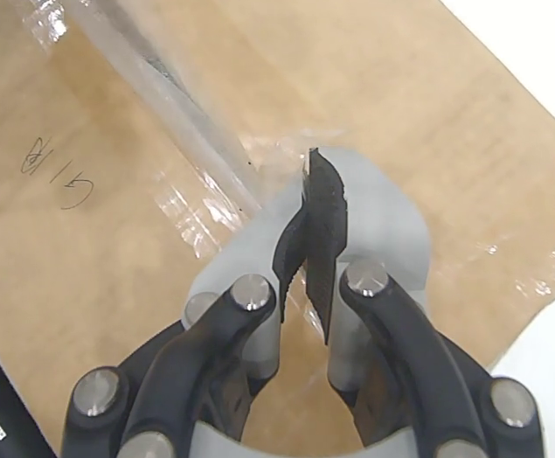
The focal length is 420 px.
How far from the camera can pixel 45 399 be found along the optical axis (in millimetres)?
174

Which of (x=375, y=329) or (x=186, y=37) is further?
(x=186, y=37)

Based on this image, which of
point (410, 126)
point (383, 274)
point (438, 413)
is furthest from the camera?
point (410, 126)

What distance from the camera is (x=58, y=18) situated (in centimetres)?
18.9

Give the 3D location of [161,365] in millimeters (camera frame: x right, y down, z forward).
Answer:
(-20, 23, 75)

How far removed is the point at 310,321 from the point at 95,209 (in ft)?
0.323

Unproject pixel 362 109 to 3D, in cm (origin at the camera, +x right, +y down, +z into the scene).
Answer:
(3.4, -5.0, 17.1)

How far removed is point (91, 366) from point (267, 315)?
0.117 meters

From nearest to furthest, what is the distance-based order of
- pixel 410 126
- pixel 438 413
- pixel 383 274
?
pixel 438 413, pixel 383 274, pixel 410 126

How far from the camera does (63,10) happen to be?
0.190 metres

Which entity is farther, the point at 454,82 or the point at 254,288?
the point at 454,82

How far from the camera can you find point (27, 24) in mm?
191

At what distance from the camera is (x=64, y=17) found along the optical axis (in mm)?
189

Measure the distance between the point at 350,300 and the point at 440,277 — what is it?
90 millimetres

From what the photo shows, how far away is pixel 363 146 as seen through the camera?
169mm

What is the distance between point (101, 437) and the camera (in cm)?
7.0

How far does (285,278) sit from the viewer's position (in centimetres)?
10.0

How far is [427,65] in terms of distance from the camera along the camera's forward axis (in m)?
0.172

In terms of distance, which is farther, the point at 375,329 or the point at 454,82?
the point at 454,82

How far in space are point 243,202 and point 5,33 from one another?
0.456 feet

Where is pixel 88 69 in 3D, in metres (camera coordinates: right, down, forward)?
(-0.085, -0.071, 0.186)

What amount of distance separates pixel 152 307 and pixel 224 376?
99 mm

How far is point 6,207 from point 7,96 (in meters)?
0.051
